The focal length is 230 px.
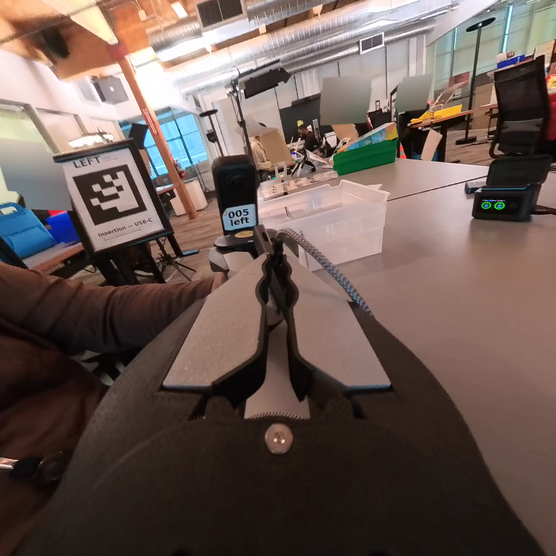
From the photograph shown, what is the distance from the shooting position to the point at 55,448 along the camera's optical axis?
0.861ft

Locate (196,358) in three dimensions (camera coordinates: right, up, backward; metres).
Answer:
(-0.025, -0.025, -0.071)

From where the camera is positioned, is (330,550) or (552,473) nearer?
(330,550)

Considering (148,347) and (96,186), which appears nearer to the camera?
(148,347)

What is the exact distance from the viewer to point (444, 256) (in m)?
0.358

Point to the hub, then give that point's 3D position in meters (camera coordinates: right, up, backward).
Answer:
[261,240], at (-0.013, 0.029, -0.181)

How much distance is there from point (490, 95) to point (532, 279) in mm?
6279

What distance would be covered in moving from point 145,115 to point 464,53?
21.950 feet

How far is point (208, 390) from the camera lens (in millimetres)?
63

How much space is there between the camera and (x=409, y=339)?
24.5 centimetres

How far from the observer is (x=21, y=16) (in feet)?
10.247

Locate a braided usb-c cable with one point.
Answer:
(320, 259)

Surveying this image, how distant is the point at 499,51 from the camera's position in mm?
4695

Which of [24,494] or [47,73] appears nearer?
[24,494]

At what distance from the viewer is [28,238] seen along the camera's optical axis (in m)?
1.475

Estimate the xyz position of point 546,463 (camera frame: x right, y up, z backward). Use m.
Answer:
(0.165, -0.114, -0.143)

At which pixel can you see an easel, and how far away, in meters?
(111, 198), 0.702 meters

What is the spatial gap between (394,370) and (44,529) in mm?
82

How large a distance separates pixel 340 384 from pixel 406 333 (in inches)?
8.87

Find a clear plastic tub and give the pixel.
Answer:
[331, 222]

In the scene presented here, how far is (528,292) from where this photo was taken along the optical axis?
25.7cm
